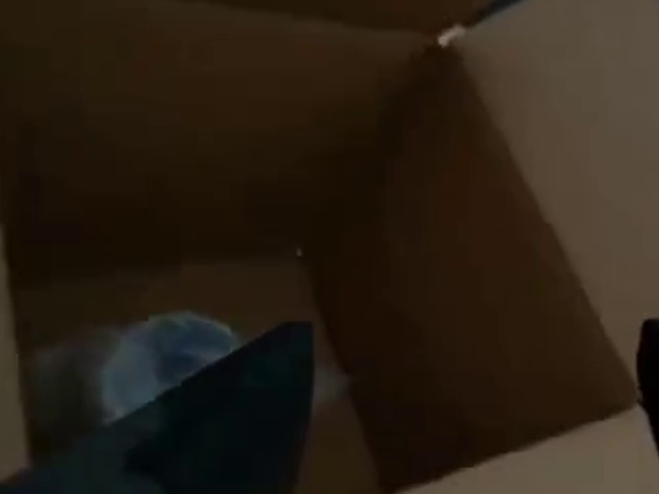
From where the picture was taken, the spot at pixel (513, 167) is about 36.1 cm away.
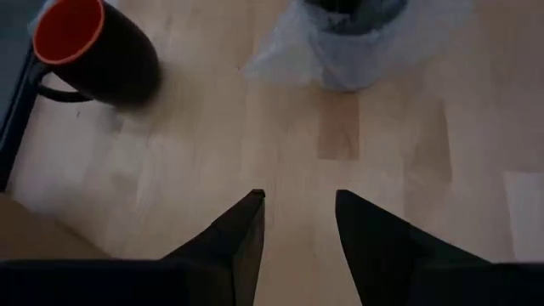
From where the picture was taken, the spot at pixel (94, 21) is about 30.5 cm away.
